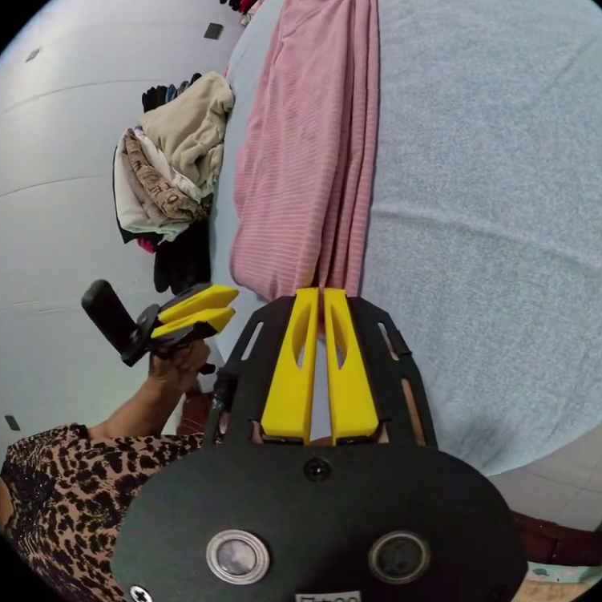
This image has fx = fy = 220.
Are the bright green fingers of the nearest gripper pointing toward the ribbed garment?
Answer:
The fingers are yellow, not green.
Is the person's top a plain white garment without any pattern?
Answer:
No, it is not.
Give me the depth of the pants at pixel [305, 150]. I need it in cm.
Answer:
26.2 cm
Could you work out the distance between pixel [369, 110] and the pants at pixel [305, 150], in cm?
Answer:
9.9 cm
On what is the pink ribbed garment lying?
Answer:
On a light blue fabric surface.
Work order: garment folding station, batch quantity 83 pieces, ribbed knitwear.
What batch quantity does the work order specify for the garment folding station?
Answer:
83 pieces
